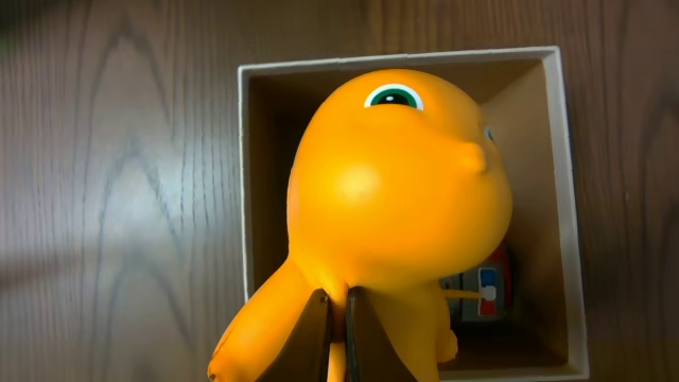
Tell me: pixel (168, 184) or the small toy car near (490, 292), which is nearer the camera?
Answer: the small toy car near (490, 292)
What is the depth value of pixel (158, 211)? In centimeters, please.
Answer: 29.8 cm
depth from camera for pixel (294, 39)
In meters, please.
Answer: 0.305 m
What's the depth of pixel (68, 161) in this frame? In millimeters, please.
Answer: 302 mm
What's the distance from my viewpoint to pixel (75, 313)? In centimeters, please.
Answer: 29.4 cm
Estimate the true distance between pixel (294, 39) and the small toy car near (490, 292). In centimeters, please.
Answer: 26.1 cm
